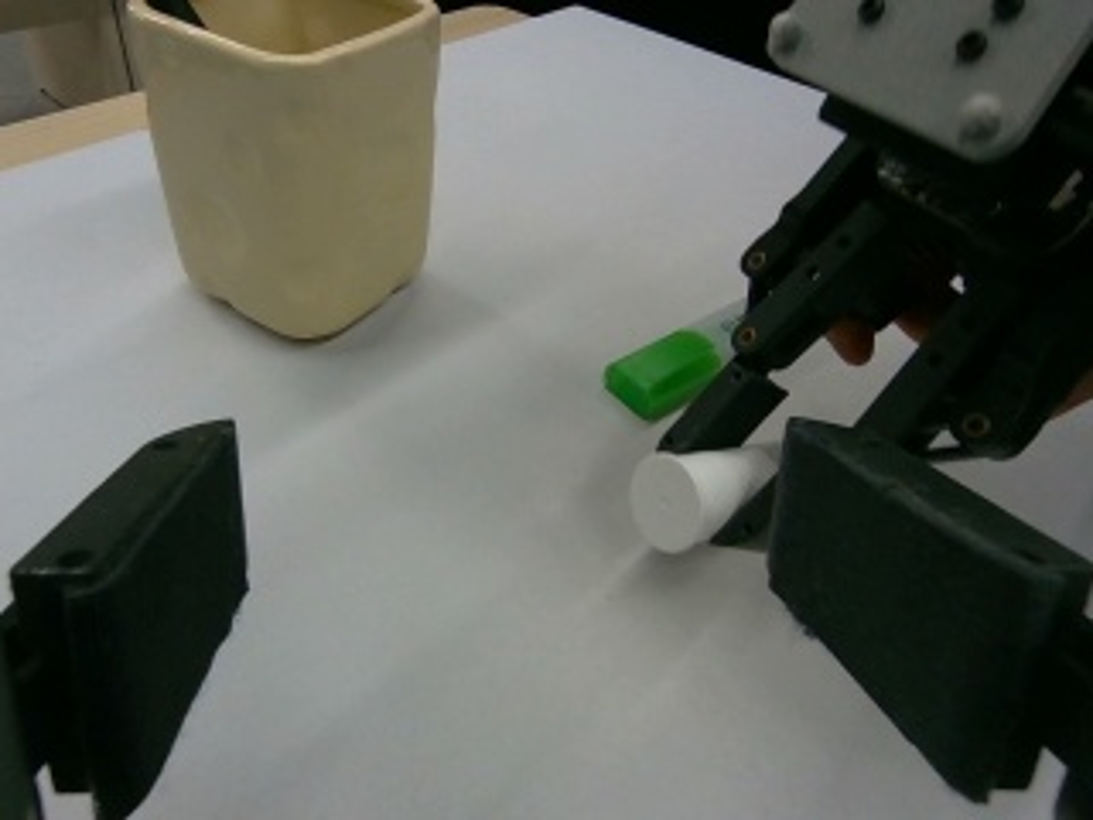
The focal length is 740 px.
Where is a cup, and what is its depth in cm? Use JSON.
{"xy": [288, 87], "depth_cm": 22.8}
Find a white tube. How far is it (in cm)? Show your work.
Location: (695, 486)
Edge pixels: (702, 452), (708, 538)
Size in the image = √((708 - 702)² + (538 - 452)²) = 86 px
Actual size ≈ 2.3 cm
Depth = focal length × actual size / size in the image = 740 × 2.3 / 86 = 19.8 cm
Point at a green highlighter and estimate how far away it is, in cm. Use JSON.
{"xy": [654, 380], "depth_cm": 28.0}
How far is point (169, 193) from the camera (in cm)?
28.2
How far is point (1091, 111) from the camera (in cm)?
14.1
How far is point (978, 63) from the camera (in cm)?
13.6
